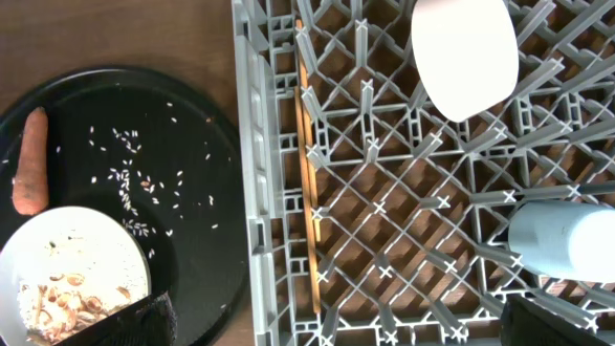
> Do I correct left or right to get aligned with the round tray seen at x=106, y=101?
left
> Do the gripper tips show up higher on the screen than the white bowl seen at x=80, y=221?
no
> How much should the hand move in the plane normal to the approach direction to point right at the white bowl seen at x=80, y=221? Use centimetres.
left by 29 cm / down by 13 cm
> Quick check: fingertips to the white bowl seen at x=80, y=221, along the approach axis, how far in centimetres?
approximately 27 cm
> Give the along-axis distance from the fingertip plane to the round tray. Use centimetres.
approximately 34 cm
